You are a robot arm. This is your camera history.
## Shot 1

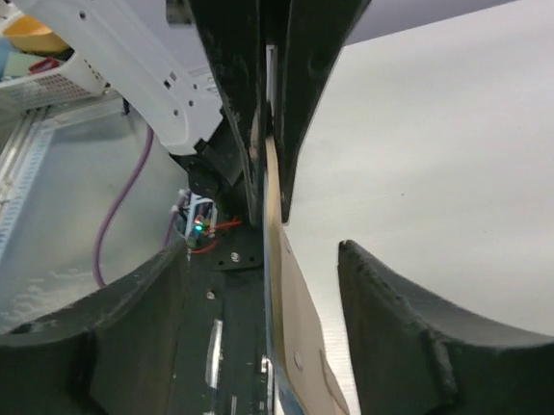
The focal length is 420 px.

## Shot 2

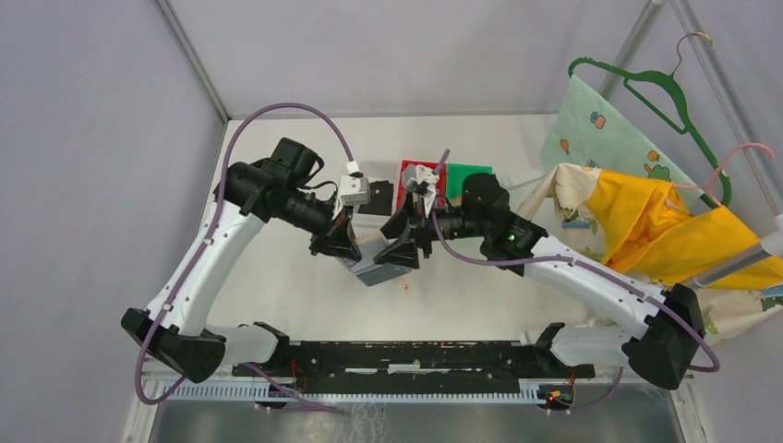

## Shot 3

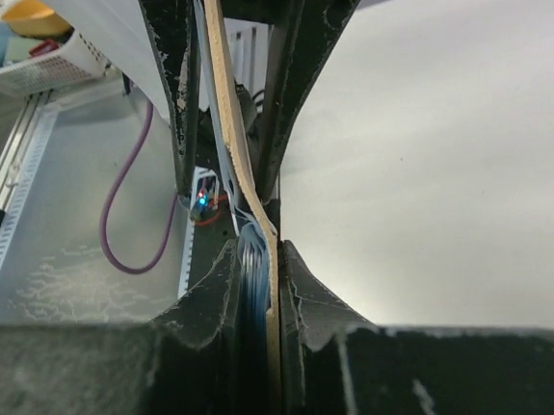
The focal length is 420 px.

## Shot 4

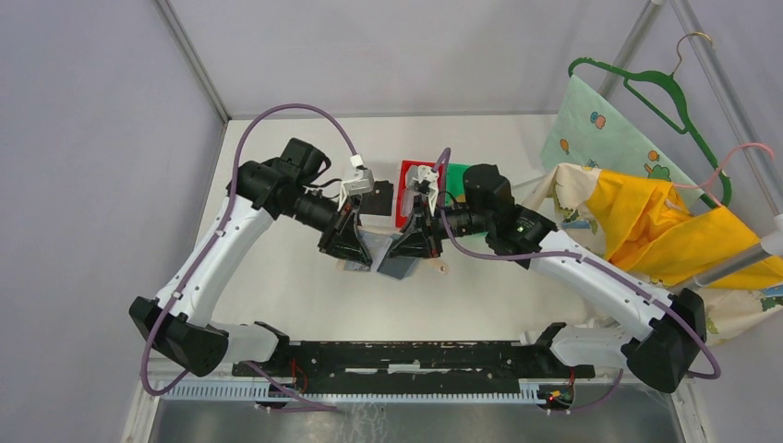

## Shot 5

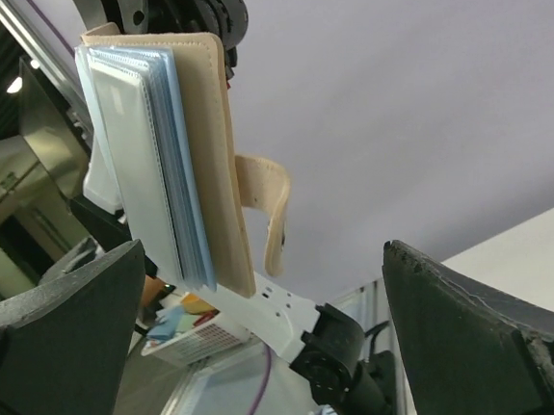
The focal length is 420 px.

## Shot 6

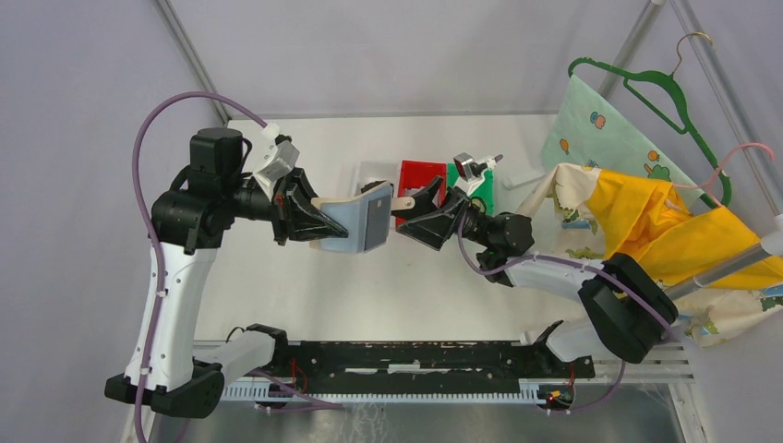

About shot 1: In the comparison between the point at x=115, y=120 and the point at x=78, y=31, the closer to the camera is the point at x=78, y=31.
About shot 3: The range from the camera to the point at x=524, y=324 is 36.6 cm.
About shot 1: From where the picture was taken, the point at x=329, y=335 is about 42.5 cm away.
